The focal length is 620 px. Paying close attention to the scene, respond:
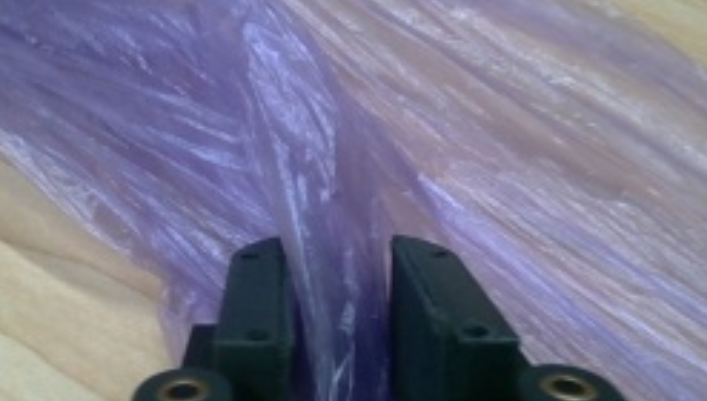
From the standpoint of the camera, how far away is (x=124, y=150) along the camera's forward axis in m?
0.11

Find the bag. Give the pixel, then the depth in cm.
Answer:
(339, 313), 9.0 cm

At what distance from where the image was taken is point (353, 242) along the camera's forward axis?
0.10 metres

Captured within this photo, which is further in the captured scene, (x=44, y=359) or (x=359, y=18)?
(x=359, y=18)

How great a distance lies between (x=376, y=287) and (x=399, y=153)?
0.04 meters

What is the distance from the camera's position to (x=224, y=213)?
10.5 centimetres

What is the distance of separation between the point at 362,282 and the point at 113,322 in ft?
0.16

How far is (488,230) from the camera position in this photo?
110 millimetres

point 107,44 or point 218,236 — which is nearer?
point 218,236

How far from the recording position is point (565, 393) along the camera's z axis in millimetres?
68

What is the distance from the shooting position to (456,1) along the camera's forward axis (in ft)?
0.54

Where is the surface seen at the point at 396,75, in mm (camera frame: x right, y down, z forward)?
(9, -26, 137)

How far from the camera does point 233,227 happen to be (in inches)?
4.08

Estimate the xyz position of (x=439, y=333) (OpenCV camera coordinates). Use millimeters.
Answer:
(10, 16, 73)

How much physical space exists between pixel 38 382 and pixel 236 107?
62 millimetres

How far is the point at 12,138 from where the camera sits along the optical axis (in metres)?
0.11

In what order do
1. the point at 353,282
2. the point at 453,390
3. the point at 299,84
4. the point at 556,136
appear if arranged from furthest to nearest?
the point at 556,136 > the point at 299,84 > the point at 353,282 > the point at 453,390

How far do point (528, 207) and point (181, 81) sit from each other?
0.07 m
